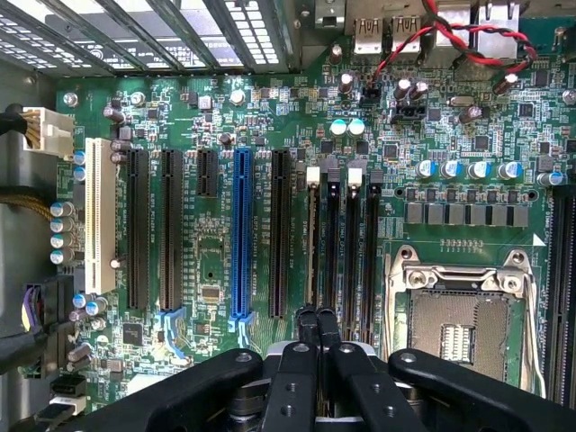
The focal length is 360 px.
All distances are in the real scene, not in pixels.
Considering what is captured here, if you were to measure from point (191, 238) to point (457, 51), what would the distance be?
0.537ft

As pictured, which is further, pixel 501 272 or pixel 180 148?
pixel 180 148

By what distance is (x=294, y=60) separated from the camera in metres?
0.179

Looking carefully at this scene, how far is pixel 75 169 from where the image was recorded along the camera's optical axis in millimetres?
198

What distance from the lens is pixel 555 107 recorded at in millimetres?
177

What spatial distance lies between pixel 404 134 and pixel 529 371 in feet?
0.457

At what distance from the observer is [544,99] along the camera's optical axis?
0.177 meters

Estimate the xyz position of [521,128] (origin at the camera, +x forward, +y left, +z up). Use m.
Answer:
(0.179, -0.119, 0.047)

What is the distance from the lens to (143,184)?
0.647ft

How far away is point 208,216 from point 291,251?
0.051 meters

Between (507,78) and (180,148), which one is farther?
(180,148)

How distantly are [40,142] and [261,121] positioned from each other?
116 millimetres

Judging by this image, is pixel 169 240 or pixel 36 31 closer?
pixel 36 31

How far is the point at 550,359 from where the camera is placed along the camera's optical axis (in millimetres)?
178

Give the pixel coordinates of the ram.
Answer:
(312, 244)

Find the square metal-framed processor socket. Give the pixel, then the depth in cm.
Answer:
(459, 319), 18.4 cm

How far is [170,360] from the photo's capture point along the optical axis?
20.6 cm

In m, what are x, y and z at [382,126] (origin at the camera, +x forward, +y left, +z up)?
(0.187, -0.050, 0.049)

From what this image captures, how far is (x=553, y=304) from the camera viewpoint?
0.579 ft
